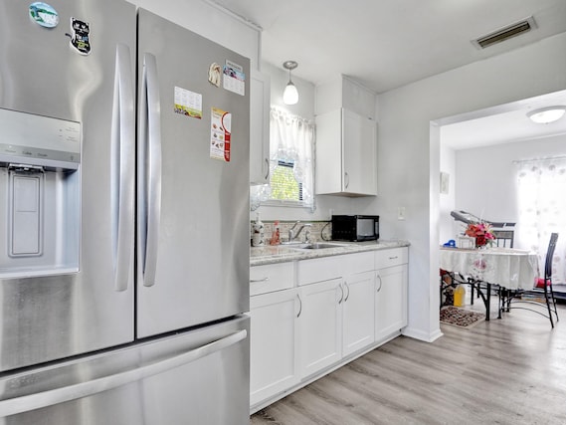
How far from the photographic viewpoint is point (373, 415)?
6.10 feet

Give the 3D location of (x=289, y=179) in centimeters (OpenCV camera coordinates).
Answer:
(6, -30, 296)

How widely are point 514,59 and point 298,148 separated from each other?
1.83 metres

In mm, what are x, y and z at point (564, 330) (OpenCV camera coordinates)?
(2860, 1207, 3367)

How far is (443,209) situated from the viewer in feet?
18.8

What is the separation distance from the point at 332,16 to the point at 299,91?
95 centimetres

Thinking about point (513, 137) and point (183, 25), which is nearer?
point (183, 25)

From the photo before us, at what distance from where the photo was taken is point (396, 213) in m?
3.26

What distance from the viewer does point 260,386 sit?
1.78 meters

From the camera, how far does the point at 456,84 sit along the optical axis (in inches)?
114

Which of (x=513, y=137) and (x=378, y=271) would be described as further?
(x=513, y=137)

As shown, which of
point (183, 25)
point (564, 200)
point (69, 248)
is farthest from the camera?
point (564, 200)

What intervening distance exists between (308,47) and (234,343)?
2.23m

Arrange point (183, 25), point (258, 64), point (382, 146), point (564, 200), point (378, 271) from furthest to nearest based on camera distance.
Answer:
point (564, 200)
point (382, 146)
point (378, 271)
point (258, 64)
point (183, 25)

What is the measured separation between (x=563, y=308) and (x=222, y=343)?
17.0 feet

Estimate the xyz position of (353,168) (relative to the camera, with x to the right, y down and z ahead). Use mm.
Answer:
(674, -421, 3100)

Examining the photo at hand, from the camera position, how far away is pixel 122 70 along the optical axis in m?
0.91

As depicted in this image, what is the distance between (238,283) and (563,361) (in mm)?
2910

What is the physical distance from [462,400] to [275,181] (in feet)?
6.66

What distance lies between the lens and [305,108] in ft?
10.2

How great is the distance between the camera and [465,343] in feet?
9.67

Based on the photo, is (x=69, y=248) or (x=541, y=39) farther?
(x=541, y=39)

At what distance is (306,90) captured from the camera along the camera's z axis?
3127 mm
